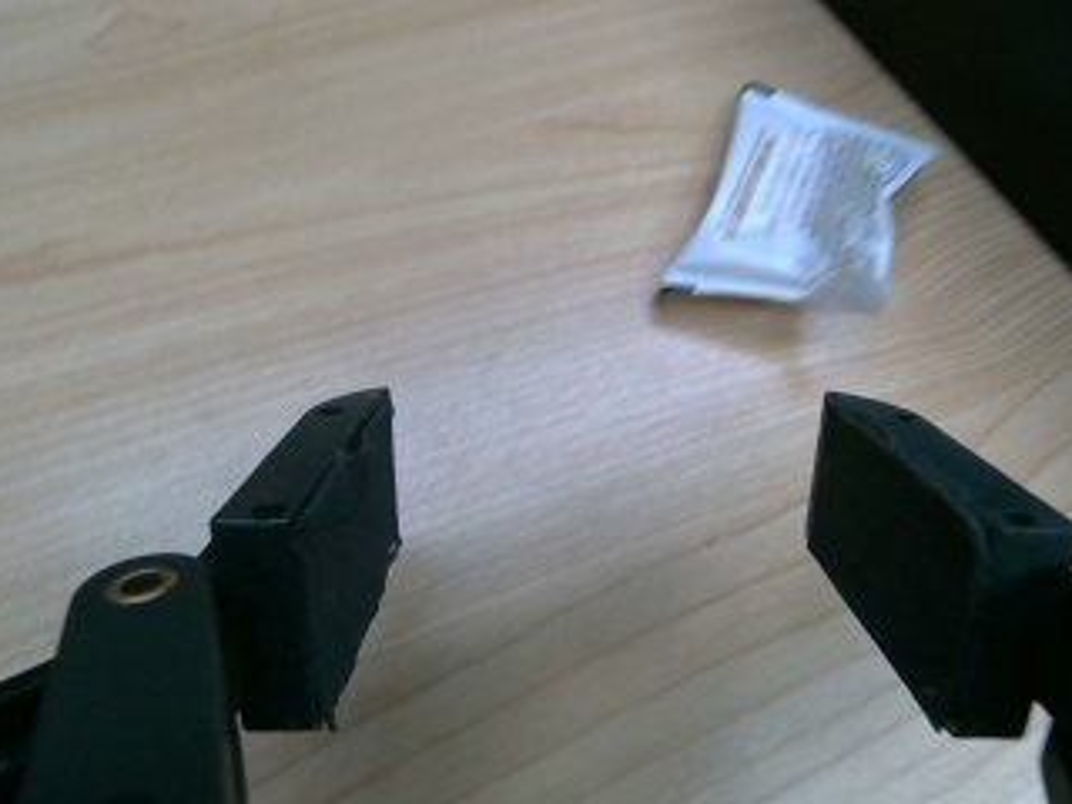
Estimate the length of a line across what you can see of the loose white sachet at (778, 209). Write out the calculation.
Real size ≈ 3.8 cm
Endpoints: (715, 188), (893, 247)
Apparent size = √((893 - 715)² + (247 - 188)²) = 188 px
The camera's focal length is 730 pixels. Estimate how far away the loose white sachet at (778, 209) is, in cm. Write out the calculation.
Distance from the camera = focal length × real size / apparent size = 730 × 3.8 / 188 = 14.8 cm
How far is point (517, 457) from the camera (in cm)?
13.0
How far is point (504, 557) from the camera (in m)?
0.12
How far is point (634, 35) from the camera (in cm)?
18.2
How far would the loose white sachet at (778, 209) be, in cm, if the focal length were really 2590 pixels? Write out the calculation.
Distance from the camera = focal length × real size / apparent size = 2590 × 3.8 / 188 = 52.4 cm
